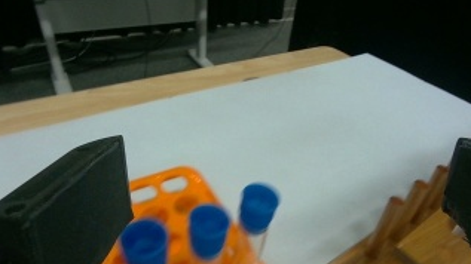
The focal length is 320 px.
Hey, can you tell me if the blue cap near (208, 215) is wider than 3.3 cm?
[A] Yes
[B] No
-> B
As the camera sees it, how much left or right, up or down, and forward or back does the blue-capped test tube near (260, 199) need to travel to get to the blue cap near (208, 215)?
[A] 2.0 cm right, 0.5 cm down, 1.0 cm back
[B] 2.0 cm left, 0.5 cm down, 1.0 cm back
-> B
